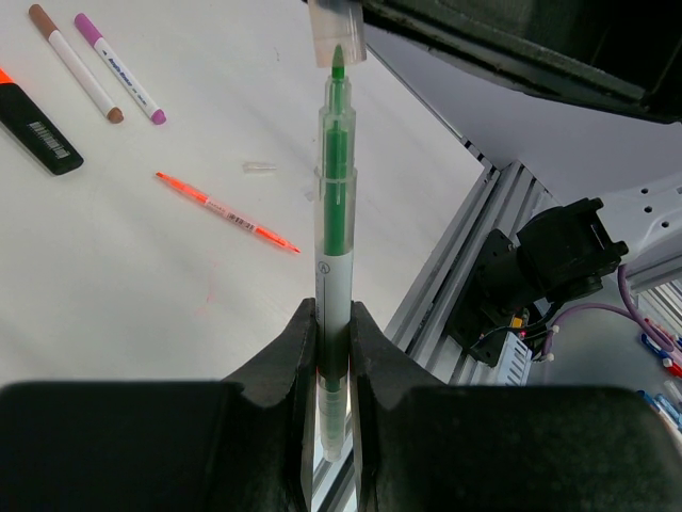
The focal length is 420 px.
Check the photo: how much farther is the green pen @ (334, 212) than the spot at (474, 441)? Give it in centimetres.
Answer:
by 7.1 centimeters
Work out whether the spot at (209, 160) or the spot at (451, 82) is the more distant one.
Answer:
The spot at (451, 82) is deeper.
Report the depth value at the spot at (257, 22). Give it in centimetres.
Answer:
51.3 centimeters.
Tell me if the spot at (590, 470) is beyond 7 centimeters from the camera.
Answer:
no
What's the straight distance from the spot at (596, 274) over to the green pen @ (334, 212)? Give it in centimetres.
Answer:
Approximately 36.4 centimeters.
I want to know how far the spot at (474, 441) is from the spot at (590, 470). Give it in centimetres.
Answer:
Straight line: 0.8 centimeters.
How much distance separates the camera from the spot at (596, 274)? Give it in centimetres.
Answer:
37.9 centimeters.
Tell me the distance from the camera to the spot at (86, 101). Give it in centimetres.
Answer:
I'd say 34.5 centimeters.
